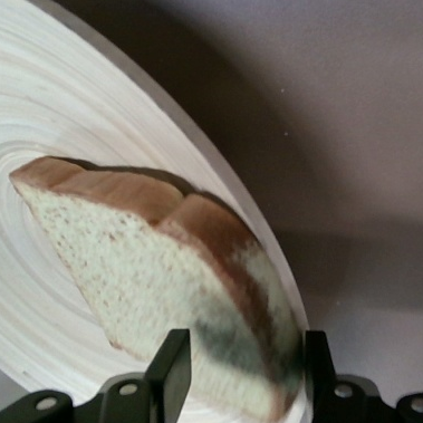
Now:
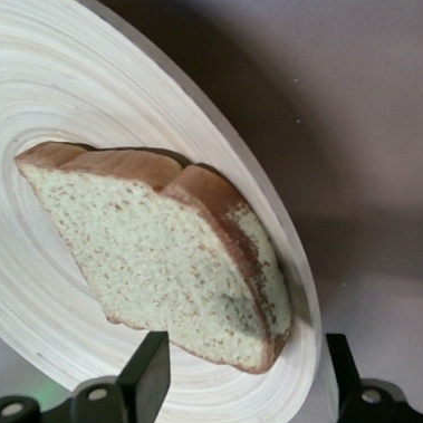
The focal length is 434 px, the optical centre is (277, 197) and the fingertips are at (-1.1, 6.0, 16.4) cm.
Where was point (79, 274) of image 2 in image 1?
[77, 295]
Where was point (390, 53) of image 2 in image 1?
[382, 60]
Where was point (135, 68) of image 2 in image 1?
[107, 80]
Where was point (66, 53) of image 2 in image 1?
[36, 63]
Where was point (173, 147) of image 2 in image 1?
[154, 164]
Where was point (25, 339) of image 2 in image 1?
[10, 357]
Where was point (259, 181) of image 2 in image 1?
[241, 200]
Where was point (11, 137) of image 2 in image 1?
out of view
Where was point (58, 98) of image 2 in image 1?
[33, 111]
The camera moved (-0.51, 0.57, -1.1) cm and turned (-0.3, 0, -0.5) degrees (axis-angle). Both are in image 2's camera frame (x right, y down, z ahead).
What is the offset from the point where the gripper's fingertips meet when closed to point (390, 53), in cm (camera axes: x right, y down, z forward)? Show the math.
Same point in image 1: (382, 60)
Lens distortion: small
With the camera's turn undone = (382, 60) rotated by (0.3, 0, 0.5) degrees = (383, 58)
Shift in x = 383 - 390 = -7 px, too small to triangulate
Estimated depth ~ 14.7 cm
Right of the camera = (x - centre x) * depth / focal length = (390 - 277) * 14.7 / 434 = 3.8 cm
Down from the camera = (y - centre y) * depth / focal length = (53 - 197) * 14.7 / 434 = -4.9 cm
Offset = (right, down, depth) - fingertips = (3.8, -4.9, 14.7) - (-1.1, 6.0, 16.4) = (4.9, -10.9, -1.7) cm
Would closing now pinch that exact spot? no
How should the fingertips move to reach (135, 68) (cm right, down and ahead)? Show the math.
Same point in image 1: (107, 80)
Lens distortion: small
With the camera's turn undone = (107, 80) rotated by (0.3, 0, 0.5) degrees = (108, 76)
Shift in x = 108 - 135 = -27 px
Pixels from centre = 108 - 277 = -169 px
Depth = (focal length * move right - pixels from centre * move ahead) / shift = (434 * (-0.51) - (-169) * (-1.1)) / (-27) = (-221.34 - 185.9) / (-27) = -407.24 / (-27) = 15.1 cm
Right of the camera = (x - centre x) * depth / focal length = (135 - 277) * 15.1 / 434 = -4.9 cm
Down from the camera = (y - centre y) * depth / focal length = (68 - 197) * 15.1 / 434 = -4.5 cm
Offset = (right, down, depth) - fingertips = (-4.9, -4.5, 15.1) - (-1.1, 6.0, 16.4) = (-3.8, -10.5, -1.3) cm
Would closing now pinch that exact spot? no
